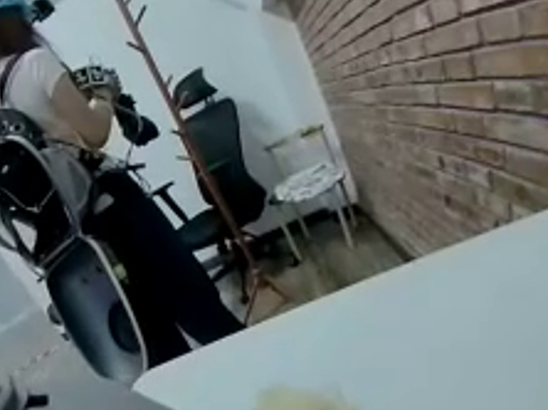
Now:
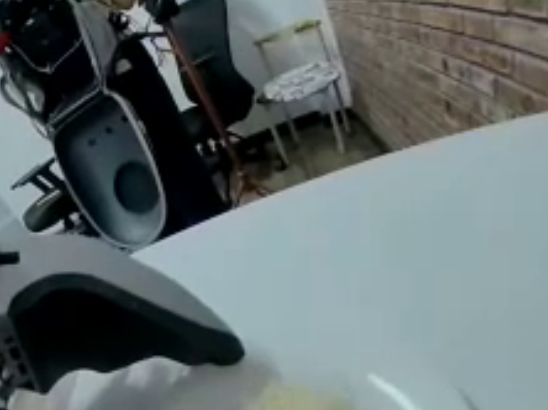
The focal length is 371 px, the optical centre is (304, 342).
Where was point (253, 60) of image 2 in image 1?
[263, 164]
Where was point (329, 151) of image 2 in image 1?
[339, 246]
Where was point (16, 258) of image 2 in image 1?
[44, 400]
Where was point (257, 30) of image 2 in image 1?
[267, 137]
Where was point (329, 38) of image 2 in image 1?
[333, 140]
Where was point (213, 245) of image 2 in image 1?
[228, 364]
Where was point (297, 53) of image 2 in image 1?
[304, 155]
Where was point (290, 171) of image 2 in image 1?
[303, 266]
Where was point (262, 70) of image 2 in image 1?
[273, 173]
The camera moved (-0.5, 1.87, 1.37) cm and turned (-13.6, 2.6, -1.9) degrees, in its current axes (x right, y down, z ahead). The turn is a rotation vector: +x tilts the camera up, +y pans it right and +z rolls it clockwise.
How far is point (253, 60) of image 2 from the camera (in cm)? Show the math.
Same point in image 1: (263, 164)
Lens distortion: too large to triangulate
Depth by eye ~ 188.4 cm
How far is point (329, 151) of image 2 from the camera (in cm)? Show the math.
Same point in image 1: (339, 246)
Lens distortion: too large to triangulate
Depth by eye ~ 203.5 cm
